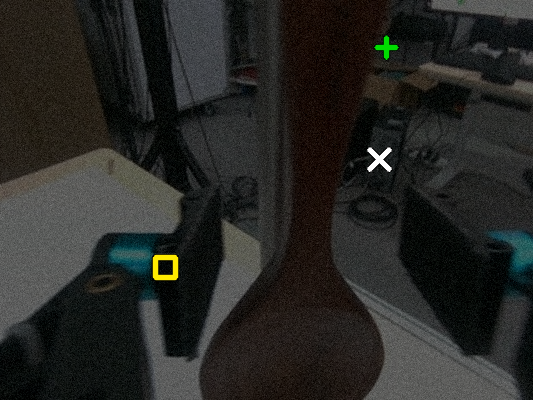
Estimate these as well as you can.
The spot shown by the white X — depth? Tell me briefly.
Depth: 171.6 cm.
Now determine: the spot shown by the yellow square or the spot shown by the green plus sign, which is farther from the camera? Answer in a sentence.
The farther one is the spot shown by the green plus sign.
